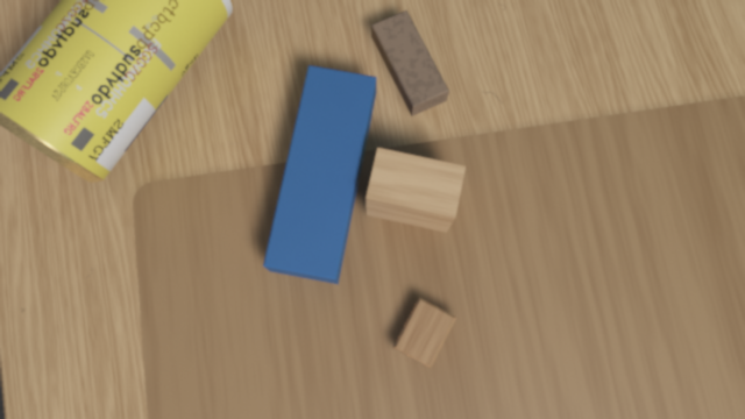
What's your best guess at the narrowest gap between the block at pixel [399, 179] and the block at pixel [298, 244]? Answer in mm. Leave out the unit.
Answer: 8
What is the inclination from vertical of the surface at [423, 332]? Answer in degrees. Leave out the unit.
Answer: 90
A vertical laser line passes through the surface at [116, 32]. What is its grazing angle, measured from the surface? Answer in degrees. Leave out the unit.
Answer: 65
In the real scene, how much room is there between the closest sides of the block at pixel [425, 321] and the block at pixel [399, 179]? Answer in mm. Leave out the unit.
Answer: 37
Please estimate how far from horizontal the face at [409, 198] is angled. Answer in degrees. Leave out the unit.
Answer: 0
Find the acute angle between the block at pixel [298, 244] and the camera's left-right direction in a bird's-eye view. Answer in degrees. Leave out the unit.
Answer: 79
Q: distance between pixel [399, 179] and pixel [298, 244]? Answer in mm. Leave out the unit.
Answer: 59
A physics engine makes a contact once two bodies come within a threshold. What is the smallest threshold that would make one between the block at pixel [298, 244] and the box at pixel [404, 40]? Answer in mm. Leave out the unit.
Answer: 12
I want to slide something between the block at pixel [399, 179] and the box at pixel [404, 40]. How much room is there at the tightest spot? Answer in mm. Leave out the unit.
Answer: 34
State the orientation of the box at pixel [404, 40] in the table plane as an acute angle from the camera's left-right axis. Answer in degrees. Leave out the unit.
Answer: 65
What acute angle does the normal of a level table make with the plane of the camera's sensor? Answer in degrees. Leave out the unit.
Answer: 77
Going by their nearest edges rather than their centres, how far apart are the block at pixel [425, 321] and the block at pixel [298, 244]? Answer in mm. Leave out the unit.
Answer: 40
